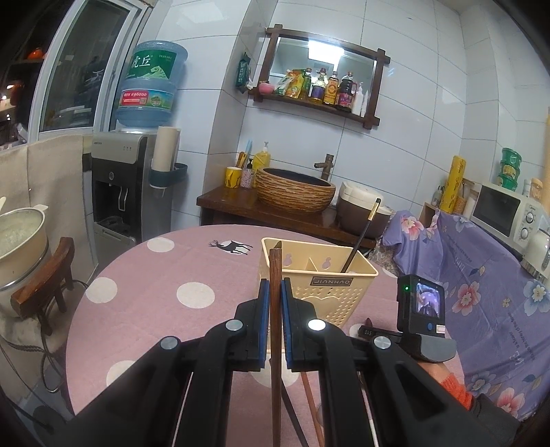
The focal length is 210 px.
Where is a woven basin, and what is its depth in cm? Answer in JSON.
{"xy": [296, 189], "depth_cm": 82.5}
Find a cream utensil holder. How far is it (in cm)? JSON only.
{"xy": [330, 292], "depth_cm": 23.3}
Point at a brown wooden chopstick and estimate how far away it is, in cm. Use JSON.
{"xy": [275, 309], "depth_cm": 11.3}
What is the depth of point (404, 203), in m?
1.192
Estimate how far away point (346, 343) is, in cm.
6.7
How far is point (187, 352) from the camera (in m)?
0.066
